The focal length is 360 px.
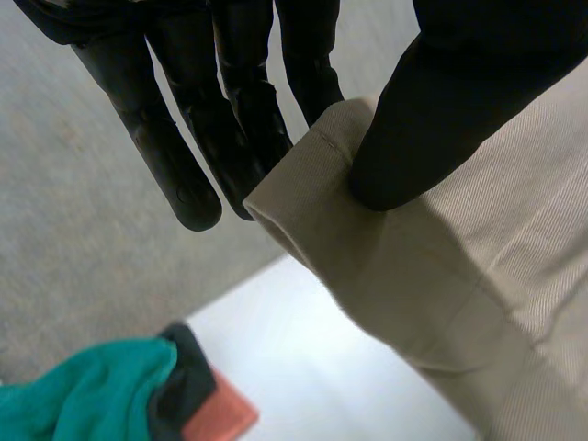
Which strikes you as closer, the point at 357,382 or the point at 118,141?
the point at 357,382

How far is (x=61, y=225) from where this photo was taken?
2.073ft

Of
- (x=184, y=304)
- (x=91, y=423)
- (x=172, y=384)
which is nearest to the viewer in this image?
(x=91, y=423)

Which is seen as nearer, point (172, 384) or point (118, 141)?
point (172, 384)

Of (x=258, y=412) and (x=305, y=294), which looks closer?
(x=258, y=412)

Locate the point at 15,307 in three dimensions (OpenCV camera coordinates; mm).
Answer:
(-489, 147, 625)

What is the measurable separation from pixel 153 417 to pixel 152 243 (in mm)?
406

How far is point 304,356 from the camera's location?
44.3 cm

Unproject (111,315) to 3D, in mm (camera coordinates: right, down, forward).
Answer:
(-349, 175, 683)

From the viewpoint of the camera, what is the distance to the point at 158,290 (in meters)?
0.707

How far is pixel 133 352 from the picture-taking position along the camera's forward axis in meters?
0.441

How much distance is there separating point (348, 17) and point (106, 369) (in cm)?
77.8

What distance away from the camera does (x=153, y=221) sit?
68.6 cm

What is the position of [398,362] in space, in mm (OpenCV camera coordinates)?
(106, 142, 368)

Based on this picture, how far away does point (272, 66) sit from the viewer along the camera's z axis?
722 mm

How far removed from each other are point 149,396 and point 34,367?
45.8 cm

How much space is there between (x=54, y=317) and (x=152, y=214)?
25.2 cm

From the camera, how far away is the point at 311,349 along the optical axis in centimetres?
45.0

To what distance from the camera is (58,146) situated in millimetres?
614

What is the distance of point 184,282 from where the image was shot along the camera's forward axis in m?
0.722

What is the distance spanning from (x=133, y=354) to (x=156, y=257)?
0.284 meters

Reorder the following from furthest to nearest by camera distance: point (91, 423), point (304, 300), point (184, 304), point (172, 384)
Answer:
point (184, 304), point (304, 300), point (172, 384), point (91, 423)

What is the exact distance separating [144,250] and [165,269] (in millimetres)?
55
